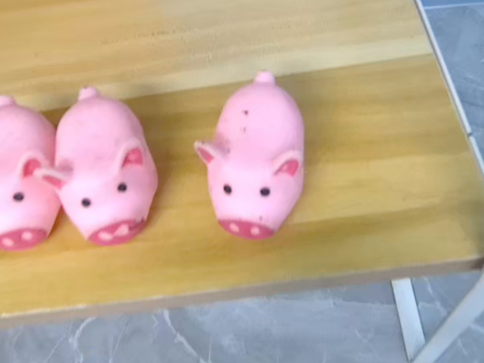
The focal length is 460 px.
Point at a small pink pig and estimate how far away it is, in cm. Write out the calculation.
Pixel: (251, 154)
Endpoints: (236, 91), (278, 228)
Span in pixels = sqrt((278 - 236)^2 + (228 - 91)^2) = 143 px
Physical span ≈ 4.2 cm
Distance from the camera = focal length * physical span / span in pixels = 460 * 4.2 / 143 = 13.5 cm
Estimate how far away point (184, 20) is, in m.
0.21
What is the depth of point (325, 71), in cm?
18.4
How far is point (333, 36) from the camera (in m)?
0.19
